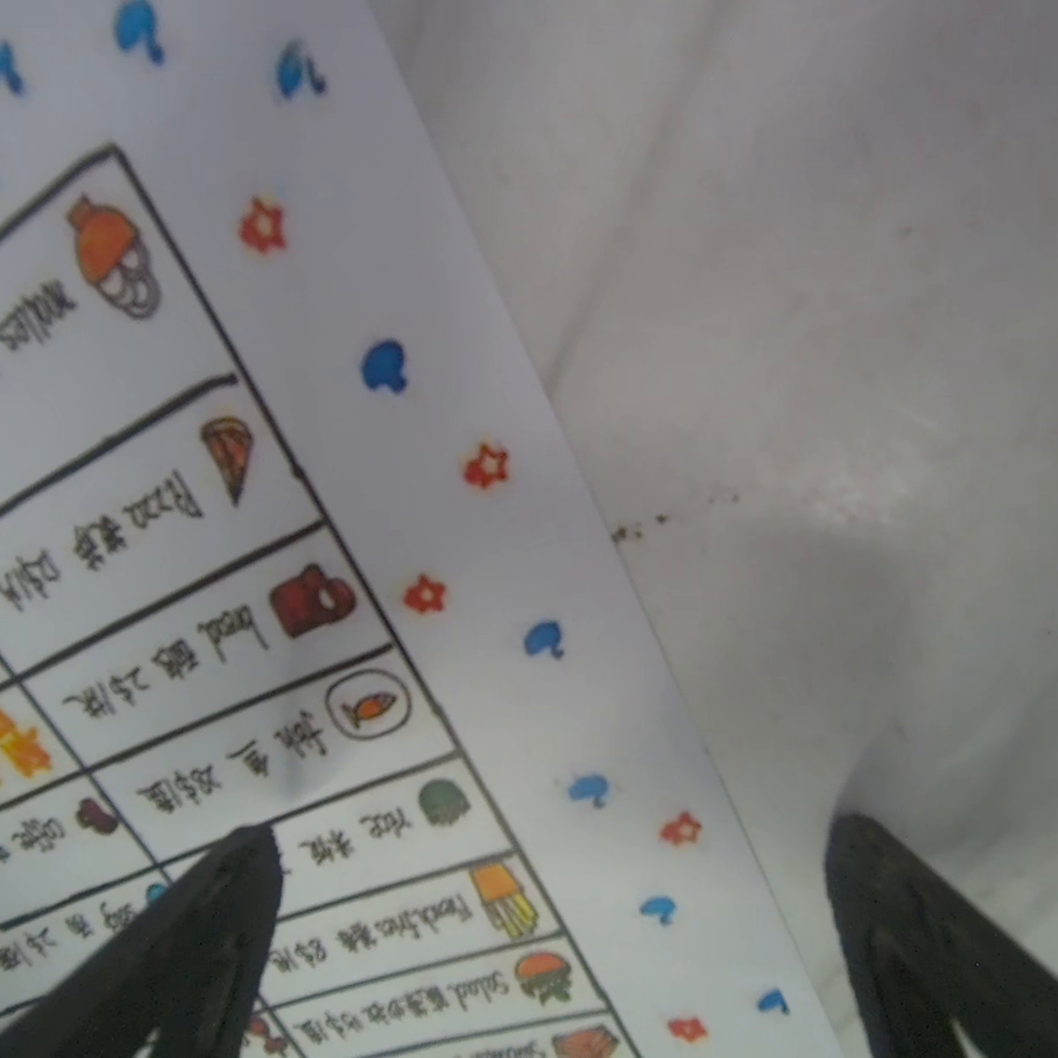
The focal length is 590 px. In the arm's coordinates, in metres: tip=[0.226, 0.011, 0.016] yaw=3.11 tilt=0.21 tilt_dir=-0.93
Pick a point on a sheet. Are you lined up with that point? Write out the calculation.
Sheet: at (167, 560)
Spot straight below the gripper: (557, 818)
Offset right in the image ≈ -0.064 m
Offset up in the image ≈ 0.041 m
Image right, in the arm's axes = (cos(yaw), sin(yaw)) = (cos(3.11), sin(3.11)) = (-1.000, 0.032)
Image up, in the arm's axes = (-sin(yaw), cos(yaw)) = (-0.032, -1.000)
Move = offset right × image right + offset up × image up = -0.064 × (-1.000, 0.032) + 0.041 × (-0.032, -1.000) = (0.063, -0.043) m
New position = tip + move = (0.226, 0.011) + (0.063, -0.043) = (0.289, -0.032) m
Distance to move = √(0.063² + (-0.043)²) = 0.076 m
Lined up (within 0.02 m)? 0.076 ≥ 0.02, so no
